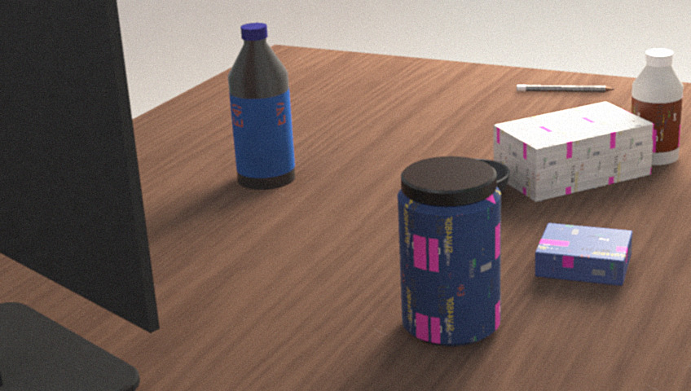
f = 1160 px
Operator: What's the distance from my viewpoint to the bottle at (261, 113)? Measure in metres. Answer in a sentence.
Robot: Seen from the camera, the bottle at (261, 113) lies at a depth of 1.31 m.
Operator: Which one's nearer, the jar at (450, 250) or the spot at (237, 157)? Answer in a sentence.
Robot: In the comparison between the jar at (450, 250) and the spot at (237, 157), the closer to the camera is the jar at (450, 250).
Operator: Could you estimate how far the spot at (689, 10) is from the camera? Measure in metres. Answer in a sentence.
Robot: Relative to the camera, the spot at (689, 10) sits at a depth of 4.57 m.
Operator: How big is the depth gap between the pencil at (563, 88) and the spot at (506, 207)? Measure in metres. Answer in a sentence.
Robot: From the viewpoint, the pencil at (563, 88) is farther than the spot at (506, 207) by approximately 0.35 m.
Operator: What's the camera depth reading for the spot at (431, 257)? Measure in metres. Answer in a sentence.
Robot: The photo places the spot at (431, 257) at a depth of 0.96 m.
Operator: The jar at (450, 250) to the pencil at (563, 88), how far? Measure in metres. Answer in a sentence.
Robot: The pencil at (563, 88) lies at a distance from the jar at (450, 250) of about 0.72 m.
Operator: Estimate the distance between the camera and the spot at (629, 204). Measure in metres. Answer in a sentence.
Robot: The spot at (629, 204) is at a depth of 1.25 m.
Operator: Range to the spot at (453, 181)? Measure in metres. Answer in a sentence.
Robot: Relative to the camera, the spot at (453, 181) sits at a depth of 0.96 m.
